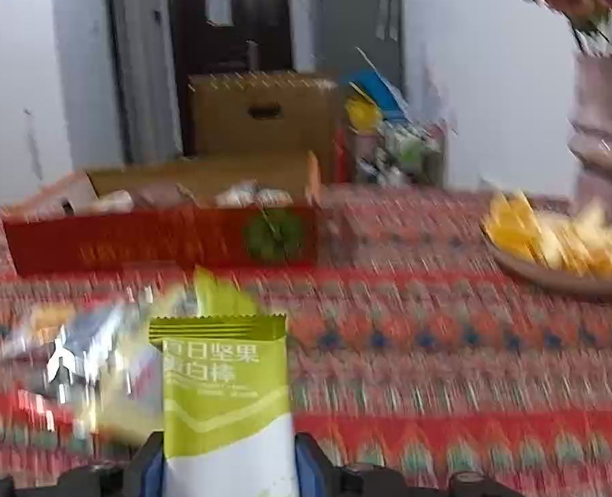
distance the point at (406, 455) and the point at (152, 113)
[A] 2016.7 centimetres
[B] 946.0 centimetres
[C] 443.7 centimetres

[C] 443.7 centimetres

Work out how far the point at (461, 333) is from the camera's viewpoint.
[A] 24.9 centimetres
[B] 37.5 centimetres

[B] 37.5 centimetres

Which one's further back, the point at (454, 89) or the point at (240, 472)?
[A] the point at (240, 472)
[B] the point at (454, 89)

[B] the point at (454, 89)

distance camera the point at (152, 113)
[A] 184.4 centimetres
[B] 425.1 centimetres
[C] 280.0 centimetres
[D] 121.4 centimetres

[B] 425.1 centimetres

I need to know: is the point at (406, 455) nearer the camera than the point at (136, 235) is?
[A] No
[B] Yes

[B] Yes

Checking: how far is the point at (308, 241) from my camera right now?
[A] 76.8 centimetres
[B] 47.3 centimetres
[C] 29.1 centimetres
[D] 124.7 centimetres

[B] 47.3 centimetres

